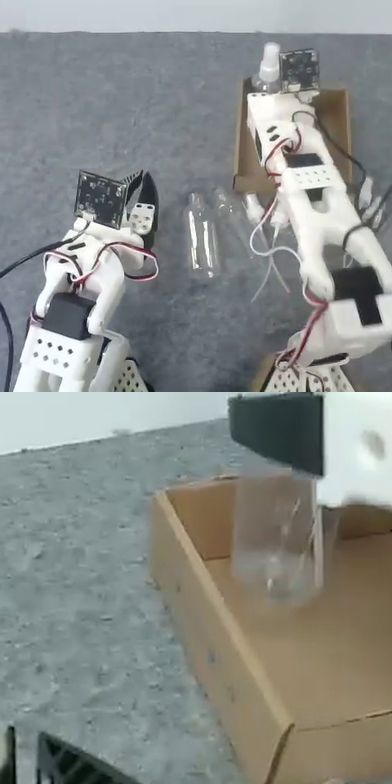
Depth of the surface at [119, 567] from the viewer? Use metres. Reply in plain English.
Maybe 0.363 metres.
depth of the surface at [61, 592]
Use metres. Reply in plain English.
It's roughly 0.343 metres from the lens.
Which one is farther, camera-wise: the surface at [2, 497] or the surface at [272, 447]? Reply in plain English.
the surface at [2, 497]
